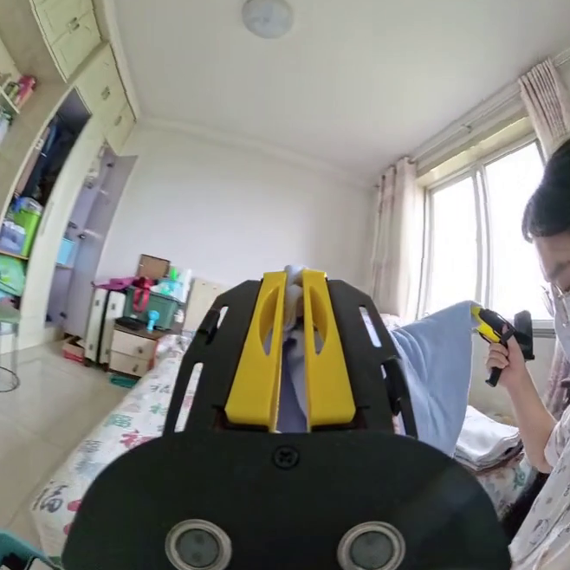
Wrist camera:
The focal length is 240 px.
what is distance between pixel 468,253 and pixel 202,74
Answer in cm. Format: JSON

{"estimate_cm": 389}

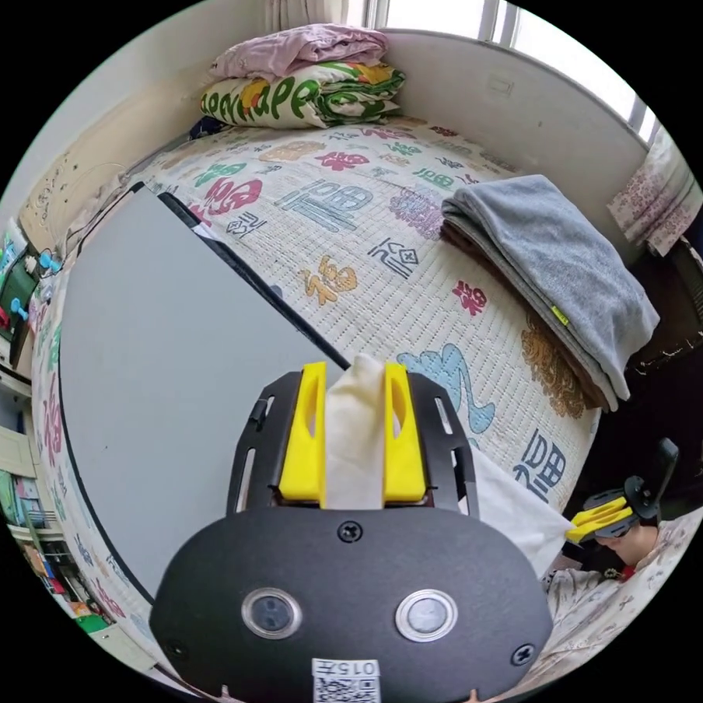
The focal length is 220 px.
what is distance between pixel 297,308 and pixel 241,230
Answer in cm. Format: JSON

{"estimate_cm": 25}

